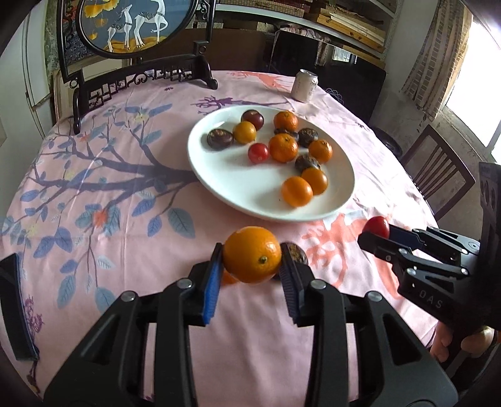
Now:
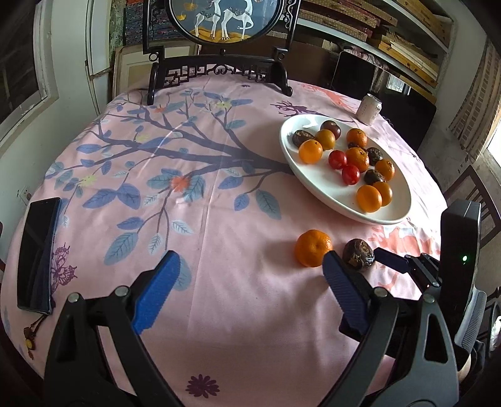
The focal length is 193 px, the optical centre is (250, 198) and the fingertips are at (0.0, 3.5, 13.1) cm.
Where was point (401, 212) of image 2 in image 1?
[342, 197]
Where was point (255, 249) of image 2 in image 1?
[171, 272]
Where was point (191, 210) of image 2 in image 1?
[111, 244]
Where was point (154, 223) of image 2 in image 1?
[85, 263]
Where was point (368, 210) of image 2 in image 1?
[297, 205]
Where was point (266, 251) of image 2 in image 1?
[181, 273]
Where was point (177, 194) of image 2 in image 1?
[99, 230]
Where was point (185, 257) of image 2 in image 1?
[113, 291]
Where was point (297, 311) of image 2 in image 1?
[222, 331]
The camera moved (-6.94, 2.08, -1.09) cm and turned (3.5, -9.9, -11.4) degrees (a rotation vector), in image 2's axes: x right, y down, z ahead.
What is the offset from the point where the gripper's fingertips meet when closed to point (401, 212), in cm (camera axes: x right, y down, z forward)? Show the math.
Match in image 1: (342, 197)
Lens distortion: too large to triangulate
Depth ≈ 22.8 cm
Right of the camera ≈ 23.0 cm
Down from the camera ≈ 2.1 cm
Offset = (right, down, depth) − fingertips = (23.0, 2.1, 22.8) − (0.0, 3.5, 13.1) = (23.0, -1.4, 9.7) cm
Would closing now pinch that exact spot? no
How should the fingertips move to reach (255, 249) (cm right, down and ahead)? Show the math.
Match in image 1: (171, 272)
Lens distortion: too large to triangulate
Depth ≈ 19.1 cm
Right of the camera = (x − centre x) × depth / focal length = (255 − 250) × 19.1 / 193 = 0.5 cm
Down from the camera = (y − centre y) × depth / focal length = (249 − 198) × 19.1 / 193 = 5.0 cm
Offset = (right, down, depth) − fingertips = (0.5, 5.0, 19.1) − (0.0, 3.5, 13.1) = (0.5, 1.5, 6.0) cm
Would closing now pinch that exact spot? no
